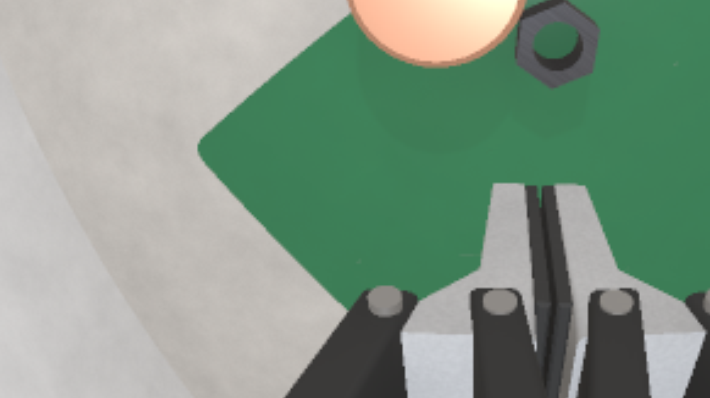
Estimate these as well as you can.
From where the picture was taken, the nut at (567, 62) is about 281 mm away.
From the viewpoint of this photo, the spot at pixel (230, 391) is 484 mm away.
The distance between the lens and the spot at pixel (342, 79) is 323 mm.
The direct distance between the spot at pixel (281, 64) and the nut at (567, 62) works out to 154 mm.
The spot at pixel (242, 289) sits 419 mm from the camera.
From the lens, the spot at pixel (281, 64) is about 329 mm away.
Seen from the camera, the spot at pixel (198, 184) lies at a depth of 382 mm.
